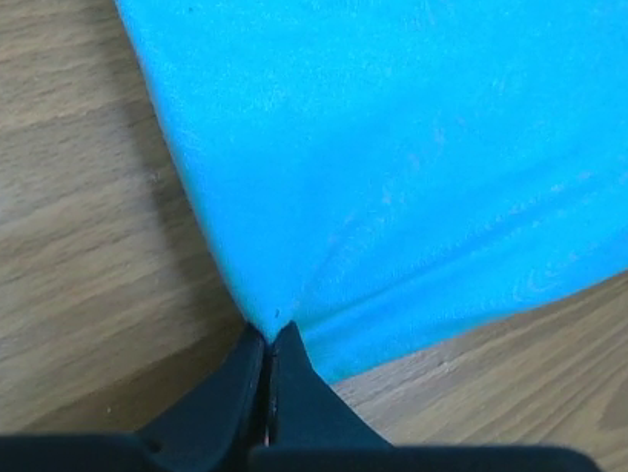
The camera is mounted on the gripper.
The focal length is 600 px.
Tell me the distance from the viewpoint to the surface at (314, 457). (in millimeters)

Approx. 33mm

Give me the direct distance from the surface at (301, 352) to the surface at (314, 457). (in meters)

Approx. 0.087m

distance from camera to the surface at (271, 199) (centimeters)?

Approx. 14.7cm

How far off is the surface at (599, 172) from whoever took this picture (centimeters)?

Approx. 18.6cm

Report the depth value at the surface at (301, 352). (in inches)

Approx. 4.7in

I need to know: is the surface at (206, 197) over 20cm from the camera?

No

